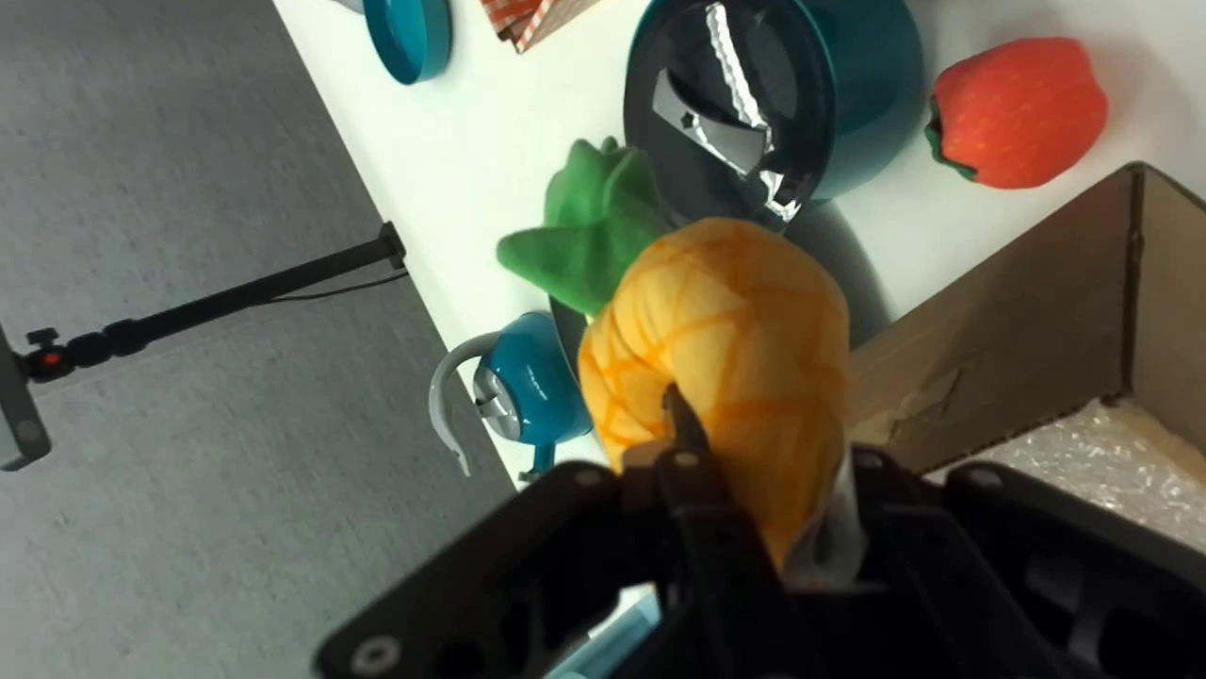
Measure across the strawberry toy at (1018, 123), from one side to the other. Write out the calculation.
True size ≈ 5.3 cm
Edges: (990, 49), (1042, 184)
Apparent size = √((1042 - 990)² + (184 - 49)²) = 145 px
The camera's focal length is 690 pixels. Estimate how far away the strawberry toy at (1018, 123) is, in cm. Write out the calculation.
Distance = focal length × true size / apparent size = 690 × 5.3 / 145 = 25.2 cm
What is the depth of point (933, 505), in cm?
11.2
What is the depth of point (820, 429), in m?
0.13
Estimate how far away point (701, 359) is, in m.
0.14
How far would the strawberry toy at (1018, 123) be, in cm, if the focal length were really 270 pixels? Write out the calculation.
Distance = focal length × true size / apparent size = 270 × 5.3 / 145 = 9.9 cm
